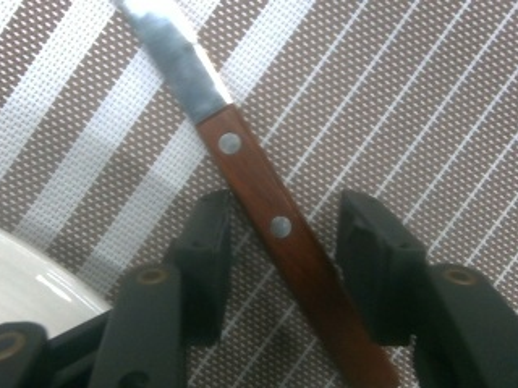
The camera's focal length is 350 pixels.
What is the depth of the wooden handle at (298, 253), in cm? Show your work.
Actual size ≈ 1.3 cm
Edge pixels: (277, 266), (317, 242)
Apparent size = sqrt((317 - 277)^2 + (266 - 242)^2) = 47 px
Depth = focal length * actual size / apparent size = 350 * 1.3 / 47 = 9.7 cm
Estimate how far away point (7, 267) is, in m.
0.074
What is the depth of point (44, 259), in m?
0.074
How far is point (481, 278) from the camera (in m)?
0.066
